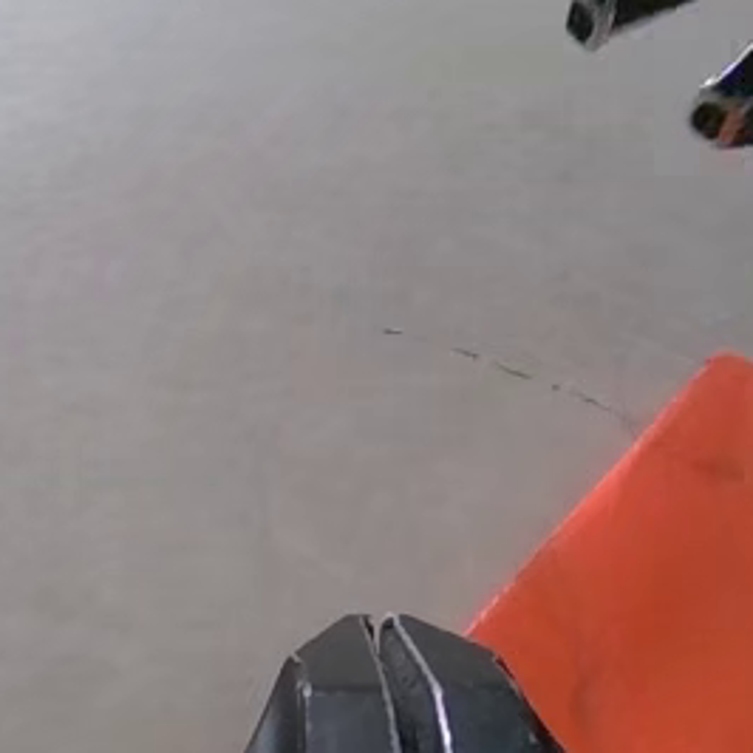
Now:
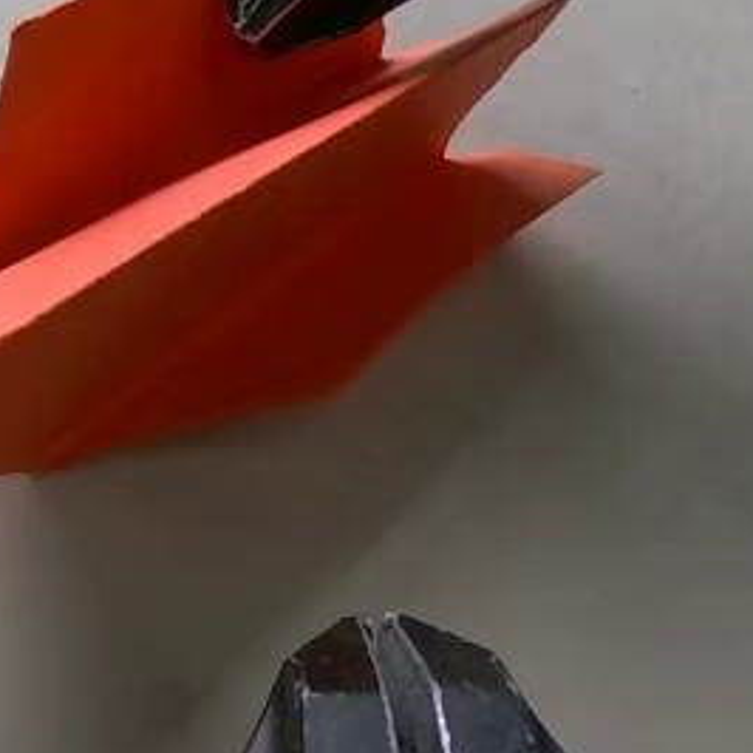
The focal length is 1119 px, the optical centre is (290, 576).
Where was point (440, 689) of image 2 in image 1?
on the gripper
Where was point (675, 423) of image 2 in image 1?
out of view
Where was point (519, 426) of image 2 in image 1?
out of view
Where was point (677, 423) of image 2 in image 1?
out of view
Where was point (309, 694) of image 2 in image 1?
on the gripper
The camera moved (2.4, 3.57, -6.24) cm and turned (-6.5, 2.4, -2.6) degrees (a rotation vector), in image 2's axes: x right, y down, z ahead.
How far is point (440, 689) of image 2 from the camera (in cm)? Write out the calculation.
In image 1: it moves with the camera, so can't triangulate
Depth by eye ≈ 7.3 cm
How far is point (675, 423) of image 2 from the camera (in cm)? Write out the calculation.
In image 1: out of view, so can't triangulate
Depth by eye ≈ 18.3 cm
